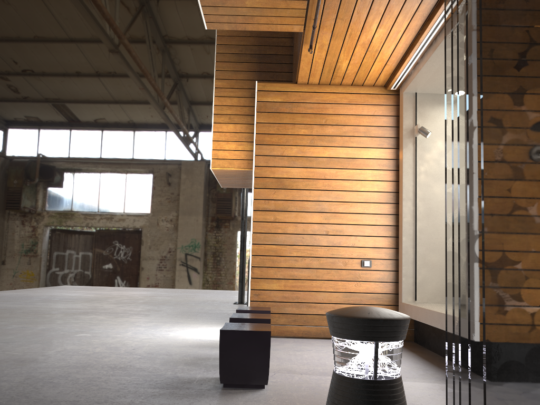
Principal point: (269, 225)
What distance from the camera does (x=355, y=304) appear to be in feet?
18.0

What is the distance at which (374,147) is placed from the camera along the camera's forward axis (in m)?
5.64

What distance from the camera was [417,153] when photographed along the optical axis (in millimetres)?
5450

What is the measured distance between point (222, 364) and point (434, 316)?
214cm

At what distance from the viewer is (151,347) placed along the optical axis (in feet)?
15.1

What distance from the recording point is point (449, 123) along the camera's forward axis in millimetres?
1303

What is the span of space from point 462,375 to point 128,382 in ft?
8.59

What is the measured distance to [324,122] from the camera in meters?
5.67

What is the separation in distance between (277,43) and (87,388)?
5625 millimetres

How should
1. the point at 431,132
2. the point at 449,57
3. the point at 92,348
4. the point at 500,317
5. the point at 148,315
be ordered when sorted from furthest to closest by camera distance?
the point at 148,315, the point at 431,132, the point at 92,348, the point at 449,57, the point at 500,317

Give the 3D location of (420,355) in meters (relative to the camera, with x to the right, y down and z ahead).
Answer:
(1.47, 1.27, 4.58)

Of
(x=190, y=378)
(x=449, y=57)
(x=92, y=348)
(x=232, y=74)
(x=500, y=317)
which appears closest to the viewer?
(x=500, y=317)

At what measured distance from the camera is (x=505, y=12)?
110cm

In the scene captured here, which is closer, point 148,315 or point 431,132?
point 431,132

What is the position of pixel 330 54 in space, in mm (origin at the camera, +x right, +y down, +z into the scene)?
(639, -1802, 4898)

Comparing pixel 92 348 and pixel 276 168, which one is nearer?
pixel 92 348

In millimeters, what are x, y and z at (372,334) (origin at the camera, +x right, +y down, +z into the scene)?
(304, 324, 1394)

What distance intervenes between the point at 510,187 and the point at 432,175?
4.60 m

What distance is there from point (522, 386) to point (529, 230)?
34 centimetres

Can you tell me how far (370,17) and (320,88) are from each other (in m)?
1.57

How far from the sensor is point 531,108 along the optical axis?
3.53 feet

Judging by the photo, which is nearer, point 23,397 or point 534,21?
point 534,21

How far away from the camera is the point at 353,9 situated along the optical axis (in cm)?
405
